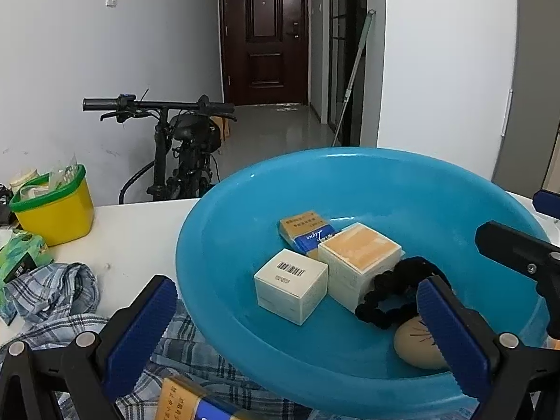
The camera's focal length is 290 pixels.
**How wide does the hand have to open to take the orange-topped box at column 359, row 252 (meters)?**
0.08 meters

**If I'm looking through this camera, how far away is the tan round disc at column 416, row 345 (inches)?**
8 inches

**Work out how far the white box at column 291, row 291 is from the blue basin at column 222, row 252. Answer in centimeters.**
7 centimeters

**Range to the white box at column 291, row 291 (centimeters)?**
24 centimeters

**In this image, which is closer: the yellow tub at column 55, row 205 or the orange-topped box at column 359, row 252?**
the orange-topped box

